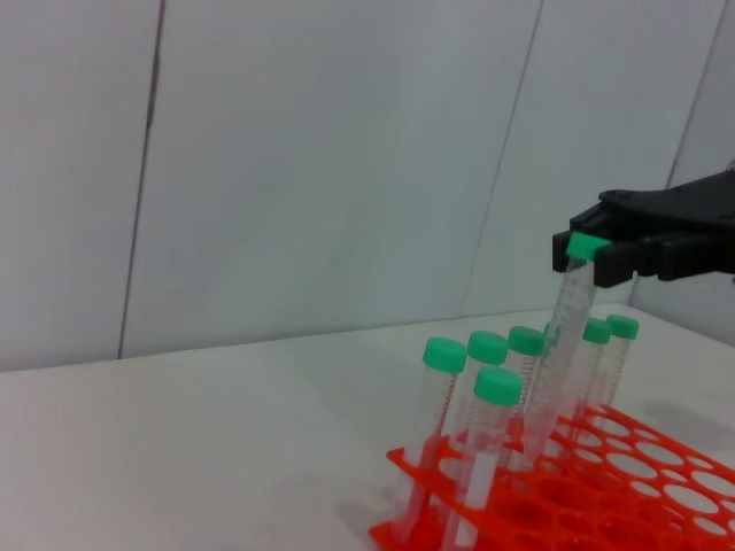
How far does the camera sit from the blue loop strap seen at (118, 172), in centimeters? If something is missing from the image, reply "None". None
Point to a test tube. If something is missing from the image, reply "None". (566, 344)
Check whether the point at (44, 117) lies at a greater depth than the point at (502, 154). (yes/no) no
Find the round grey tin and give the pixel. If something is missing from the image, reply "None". None
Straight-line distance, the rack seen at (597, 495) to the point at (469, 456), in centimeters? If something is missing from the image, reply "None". 8.8 centimeters
